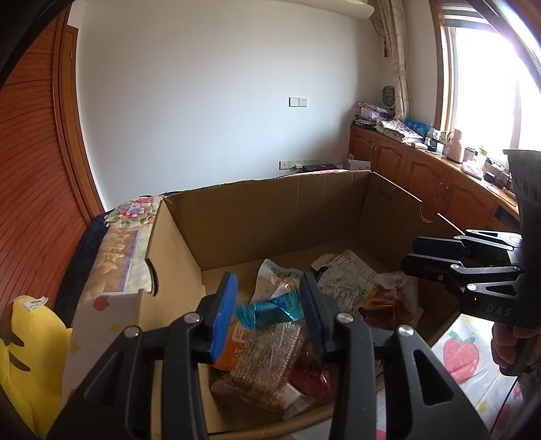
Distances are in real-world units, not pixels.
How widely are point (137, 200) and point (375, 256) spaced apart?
1.09 m

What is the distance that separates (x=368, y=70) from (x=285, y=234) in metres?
2.20

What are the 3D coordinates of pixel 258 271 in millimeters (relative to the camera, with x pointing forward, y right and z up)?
(291, -15, -66)

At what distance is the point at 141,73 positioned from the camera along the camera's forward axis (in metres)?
1.08

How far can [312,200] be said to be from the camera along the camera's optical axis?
0.29m

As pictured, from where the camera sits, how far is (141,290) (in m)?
0.11

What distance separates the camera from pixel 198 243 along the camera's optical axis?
0.27 metres

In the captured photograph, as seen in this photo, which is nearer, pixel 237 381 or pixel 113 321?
pixel 237 381

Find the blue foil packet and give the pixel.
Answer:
(266, 310)

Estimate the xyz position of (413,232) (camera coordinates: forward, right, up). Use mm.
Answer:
(230, 193, -11)

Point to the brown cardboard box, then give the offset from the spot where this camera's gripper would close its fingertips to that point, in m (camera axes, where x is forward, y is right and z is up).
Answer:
[270, 210], offset (0.142, 0.002, 0.053)

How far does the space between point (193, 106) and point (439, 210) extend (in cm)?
199.4

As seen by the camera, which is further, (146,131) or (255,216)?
(146,131)

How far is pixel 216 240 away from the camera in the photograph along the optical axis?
0.890ft

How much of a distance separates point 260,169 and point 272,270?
1.71 meters

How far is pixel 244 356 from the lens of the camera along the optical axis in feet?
0.50

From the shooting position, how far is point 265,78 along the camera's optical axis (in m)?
1.41

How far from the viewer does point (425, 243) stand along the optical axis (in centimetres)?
15.7
